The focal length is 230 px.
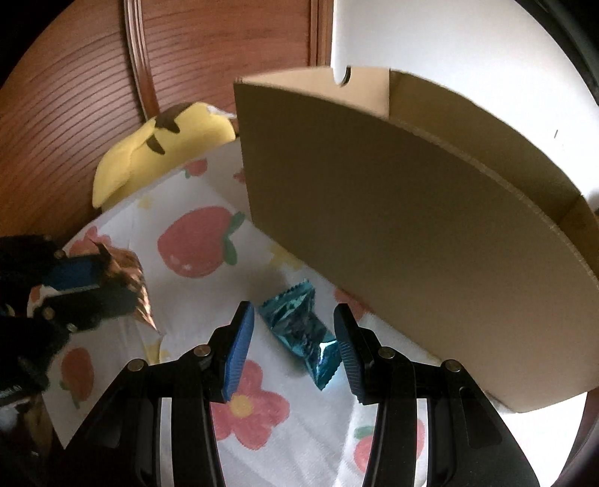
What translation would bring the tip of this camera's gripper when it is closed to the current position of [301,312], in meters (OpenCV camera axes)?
(0.004, 0.001, 0.003)

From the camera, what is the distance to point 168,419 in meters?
0.097

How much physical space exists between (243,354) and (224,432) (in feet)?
0.203

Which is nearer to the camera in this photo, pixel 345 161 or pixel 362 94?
pixel 345 161

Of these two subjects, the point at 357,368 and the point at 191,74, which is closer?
the point at 357,368

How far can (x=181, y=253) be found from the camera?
0.571 feet

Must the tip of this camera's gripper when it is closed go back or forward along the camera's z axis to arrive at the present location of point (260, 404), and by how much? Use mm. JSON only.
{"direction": "back", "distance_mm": 19}

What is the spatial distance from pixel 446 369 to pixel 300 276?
0.387 ft

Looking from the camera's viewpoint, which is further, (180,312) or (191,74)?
(191,74)

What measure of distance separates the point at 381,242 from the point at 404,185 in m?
0.033

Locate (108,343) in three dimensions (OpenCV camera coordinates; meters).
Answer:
(-0.139, 0.072, 0.120)

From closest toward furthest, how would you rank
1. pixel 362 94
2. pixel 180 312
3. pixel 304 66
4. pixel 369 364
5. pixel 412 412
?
pixel 412 412 < pixel 369 364 < pixel 180 312 < pixel 362 94 < pixel 304 66

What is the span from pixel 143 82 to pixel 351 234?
0.628 m

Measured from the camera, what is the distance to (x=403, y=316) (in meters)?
0.124

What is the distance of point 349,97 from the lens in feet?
0.580

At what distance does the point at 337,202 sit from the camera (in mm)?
106

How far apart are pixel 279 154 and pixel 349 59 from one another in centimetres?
200.5

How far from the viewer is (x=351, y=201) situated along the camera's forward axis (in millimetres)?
99

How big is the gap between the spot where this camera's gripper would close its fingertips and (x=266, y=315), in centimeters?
2.1

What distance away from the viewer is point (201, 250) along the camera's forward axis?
177mm

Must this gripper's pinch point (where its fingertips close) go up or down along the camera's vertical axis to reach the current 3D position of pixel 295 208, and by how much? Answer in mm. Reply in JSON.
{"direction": "up", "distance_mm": 60}

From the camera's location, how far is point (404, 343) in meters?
0.132

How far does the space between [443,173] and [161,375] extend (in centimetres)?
11.9

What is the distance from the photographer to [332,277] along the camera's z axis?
0.511 ft

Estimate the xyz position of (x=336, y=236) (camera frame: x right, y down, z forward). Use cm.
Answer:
(2.3, -0.6, 12.4)

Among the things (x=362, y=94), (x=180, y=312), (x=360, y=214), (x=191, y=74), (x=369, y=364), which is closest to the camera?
(x=369, y=364)

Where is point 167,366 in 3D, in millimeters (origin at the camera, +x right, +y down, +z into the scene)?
(-48, 45, 70)
